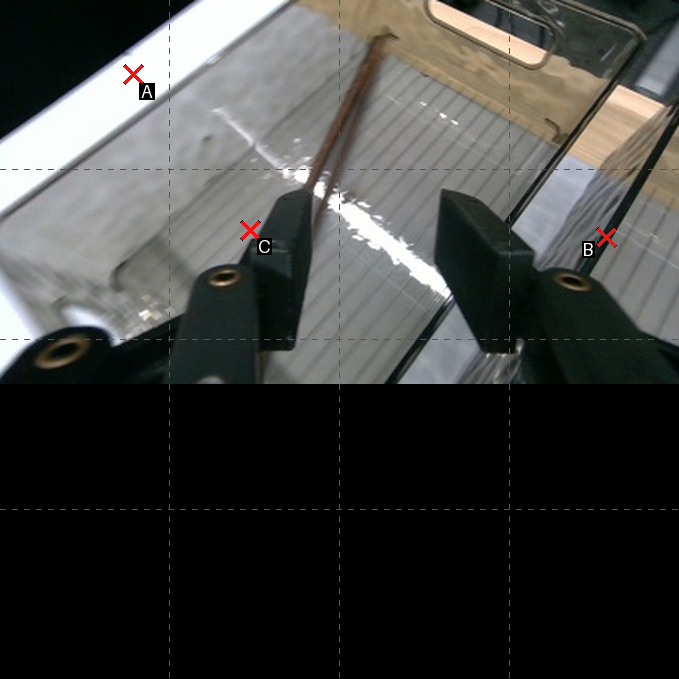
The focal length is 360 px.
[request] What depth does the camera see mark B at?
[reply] The estimated depth of mark B from the camera is 12.4 cm.
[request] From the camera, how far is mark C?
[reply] The distance from the camera to mark C comes out to 21.4 cm.
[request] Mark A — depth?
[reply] The depth of mark A is 28.0 cm.
